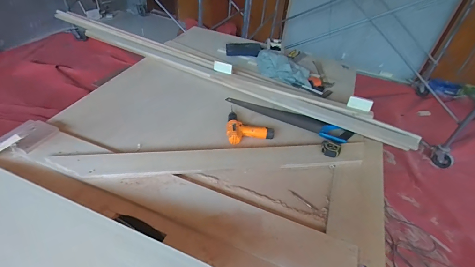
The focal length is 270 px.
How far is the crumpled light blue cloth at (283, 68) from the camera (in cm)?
152.1
